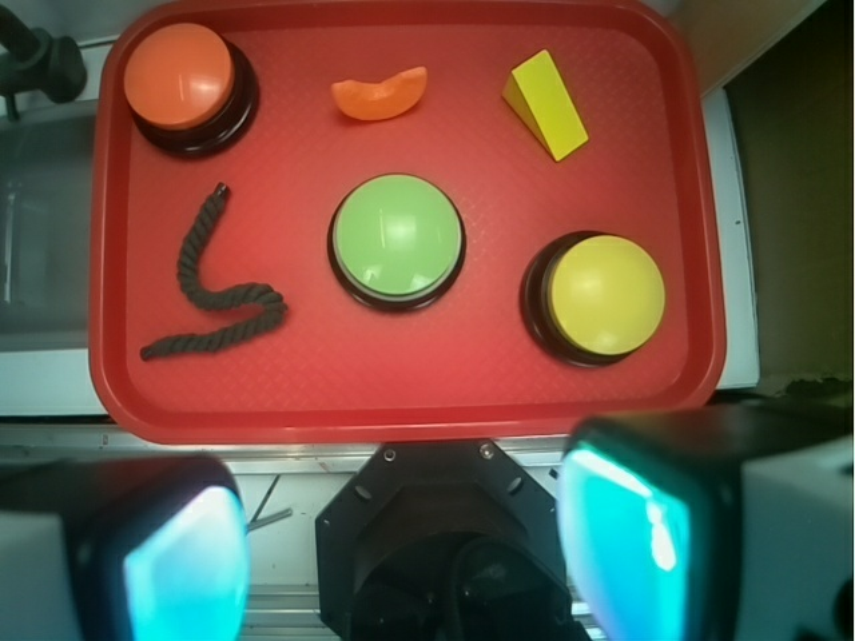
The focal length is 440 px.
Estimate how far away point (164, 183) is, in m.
0.300
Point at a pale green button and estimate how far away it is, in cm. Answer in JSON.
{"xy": [397, 239], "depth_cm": 27.3}
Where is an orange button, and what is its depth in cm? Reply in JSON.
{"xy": [181, 75], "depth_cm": 26.6}
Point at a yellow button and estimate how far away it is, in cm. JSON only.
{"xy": [604, 295], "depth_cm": 26.7}
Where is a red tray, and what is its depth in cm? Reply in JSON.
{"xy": [402, 402], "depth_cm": 29.5}
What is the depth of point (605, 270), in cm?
26.8
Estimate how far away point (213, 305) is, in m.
0.288
